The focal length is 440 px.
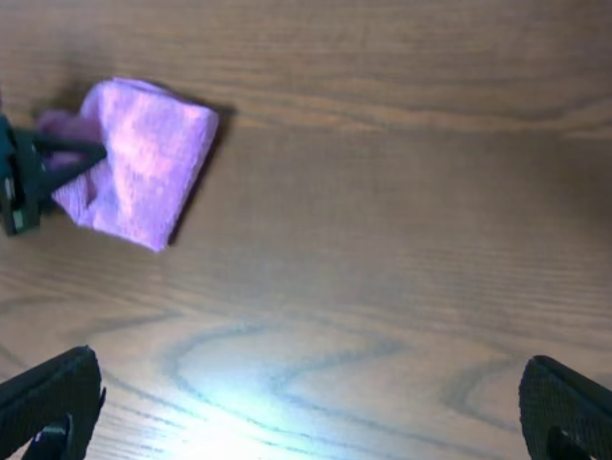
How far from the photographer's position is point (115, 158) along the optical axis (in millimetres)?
405

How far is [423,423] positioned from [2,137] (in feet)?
1.308

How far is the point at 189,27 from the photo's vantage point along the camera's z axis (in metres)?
0.449

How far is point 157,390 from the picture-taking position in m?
0.374

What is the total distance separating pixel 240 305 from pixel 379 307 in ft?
0.388

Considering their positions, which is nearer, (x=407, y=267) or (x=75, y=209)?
(x=407, y=267)

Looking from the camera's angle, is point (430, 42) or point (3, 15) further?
point (3, 15)

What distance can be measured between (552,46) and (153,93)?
358 millimetres

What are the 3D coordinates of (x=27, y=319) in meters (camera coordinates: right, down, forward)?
(-0.269, 0.087, 0.416)

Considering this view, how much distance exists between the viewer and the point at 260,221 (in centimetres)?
38.7

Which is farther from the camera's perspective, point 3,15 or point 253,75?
point 3,15

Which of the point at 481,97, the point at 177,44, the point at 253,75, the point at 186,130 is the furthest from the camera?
the point at 177,44

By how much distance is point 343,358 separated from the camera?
0.347 metres

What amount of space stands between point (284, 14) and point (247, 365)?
1.097 feet

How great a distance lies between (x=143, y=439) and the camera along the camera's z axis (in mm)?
368

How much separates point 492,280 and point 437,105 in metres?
0.155

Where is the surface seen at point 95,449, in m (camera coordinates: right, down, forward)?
(-0.183, 0.191, 0.375)

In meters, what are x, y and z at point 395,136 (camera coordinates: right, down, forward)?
(0.078, -0.081, 0.377)

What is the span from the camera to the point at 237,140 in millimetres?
409

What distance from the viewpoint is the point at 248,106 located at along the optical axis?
1.359 ft

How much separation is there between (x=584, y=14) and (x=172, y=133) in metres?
0.371

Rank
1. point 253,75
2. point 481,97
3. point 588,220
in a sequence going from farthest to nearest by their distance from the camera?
point 253,75
point 481,97
point 588,220

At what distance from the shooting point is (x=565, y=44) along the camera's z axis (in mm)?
362
